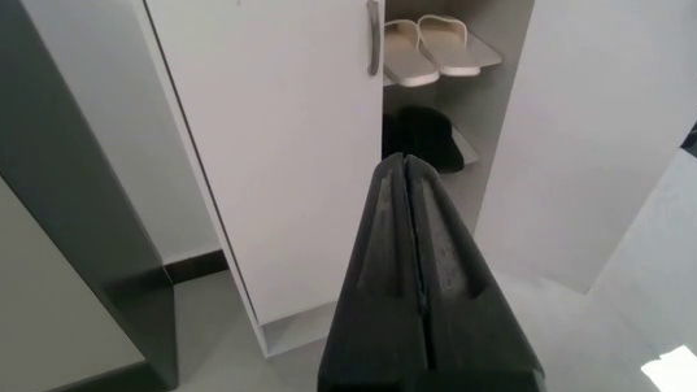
Tell me if the point at (101, 208) is farther away than the point at (558, 5).
=> yes
Along the viewing direction, how far away is the point at (654, 148)?
=> about 53.4 centimetres
Taking depth into account, what's the distance between the point at (101, 208) and the point at (654, 148)?
=> about 78.3 centimetres
Compare the depth of the point at (36, 323) and the point at (635, 338). Which is farther?
=> the point at (635, 338)
